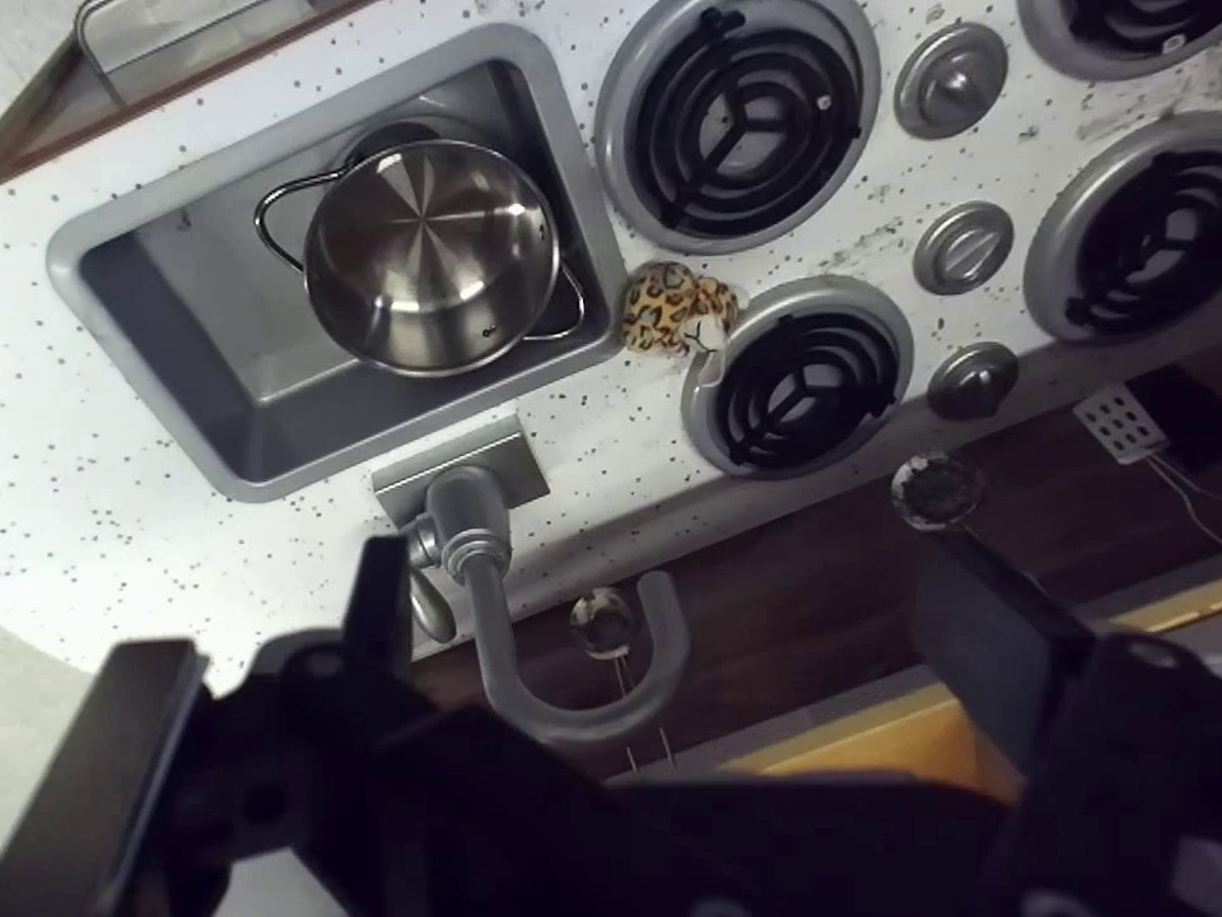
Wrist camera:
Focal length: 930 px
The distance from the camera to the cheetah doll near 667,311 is 48 centimetres.
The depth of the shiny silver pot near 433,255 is 49 centimetres.
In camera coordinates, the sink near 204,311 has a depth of 54 centimetres.
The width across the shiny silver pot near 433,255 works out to 13 centimetres.
